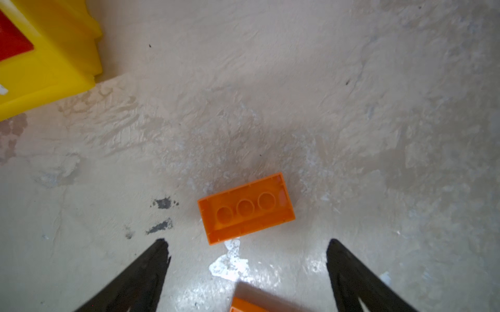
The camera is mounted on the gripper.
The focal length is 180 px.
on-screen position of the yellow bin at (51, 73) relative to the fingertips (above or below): above
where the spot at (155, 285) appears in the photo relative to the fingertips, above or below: below
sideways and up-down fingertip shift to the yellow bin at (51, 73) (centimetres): 12.4 to the left; 8.0 up
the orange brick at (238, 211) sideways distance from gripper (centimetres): 0.5 to the left
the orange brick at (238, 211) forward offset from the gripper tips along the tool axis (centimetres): 3.4
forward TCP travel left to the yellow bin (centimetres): 6.2
